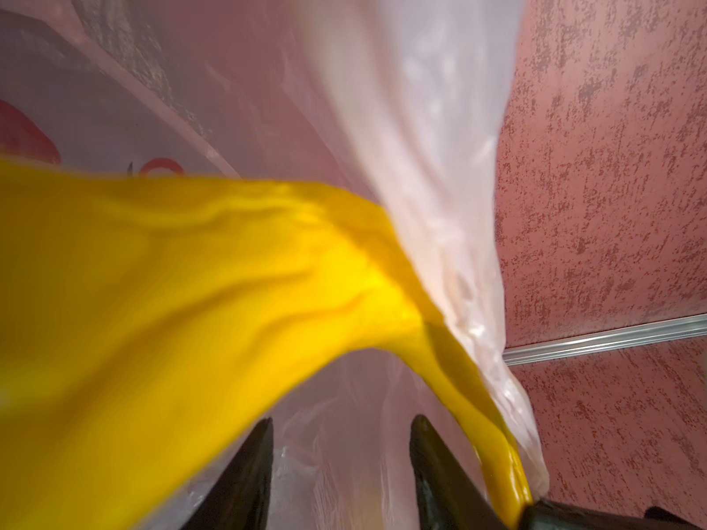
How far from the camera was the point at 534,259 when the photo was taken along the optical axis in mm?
598

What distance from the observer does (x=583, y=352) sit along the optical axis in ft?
2.619

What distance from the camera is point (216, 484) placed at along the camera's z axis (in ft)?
0.218

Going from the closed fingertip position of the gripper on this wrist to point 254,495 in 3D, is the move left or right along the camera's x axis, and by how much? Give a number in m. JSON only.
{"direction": "left", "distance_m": 0.022}

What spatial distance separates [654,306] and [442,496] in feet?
3.036

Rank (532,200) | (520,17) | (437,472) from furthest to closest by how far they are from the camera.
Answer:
1. (532,200)
2. (520,17)
3. (437,472)

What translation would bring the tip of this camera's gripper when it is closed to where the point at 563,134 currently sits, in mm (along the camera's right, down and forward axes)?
(295, -221, 330)

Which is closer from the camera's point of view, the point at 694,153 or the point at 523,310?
the point at 694,153

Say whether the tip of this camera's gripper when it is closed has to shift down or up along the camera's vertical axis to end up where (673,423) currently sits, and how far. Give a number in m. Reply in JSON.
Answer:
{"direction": "down", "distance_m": 0.267}

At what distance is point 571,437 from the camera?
2.317 ft

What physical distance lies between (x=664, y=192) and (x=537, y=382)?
502mm

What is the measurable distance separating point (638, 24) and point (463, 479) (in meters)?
0.497

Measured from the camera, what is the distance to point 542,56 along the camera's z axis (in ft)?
1.193

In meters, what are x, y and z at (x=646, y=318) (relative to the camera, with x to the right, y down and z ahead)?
(0.705, 0.121, 0.744)

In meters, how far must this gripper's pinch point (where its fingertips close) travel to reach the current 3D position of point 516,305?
0.719

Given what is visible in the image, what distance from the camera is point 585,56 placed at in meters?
0.362

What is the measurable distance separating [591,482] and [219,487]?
2.878 ft

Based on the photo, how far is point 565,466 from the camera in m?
0.680

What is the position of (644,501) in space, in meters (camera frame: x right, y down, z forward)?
(0.569, 0.436, 0.608)

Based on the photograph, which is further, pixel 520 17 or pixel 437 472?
pixel 520 17

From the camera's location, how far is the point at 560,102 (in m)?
0.398

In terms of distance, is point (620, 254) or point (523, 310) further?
point (523, 310)

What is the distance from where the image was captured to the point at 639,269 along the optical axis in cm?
61.6

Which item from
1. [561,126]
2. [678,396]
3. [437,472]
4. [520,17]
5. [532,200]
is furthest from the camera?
[678,396]

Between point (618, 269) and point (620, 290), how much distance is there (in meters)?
0.081

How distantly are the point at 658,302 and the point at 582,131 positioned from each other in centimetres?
52.0

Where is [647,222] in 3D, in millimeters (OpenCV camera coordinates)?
(506, -69, 533)
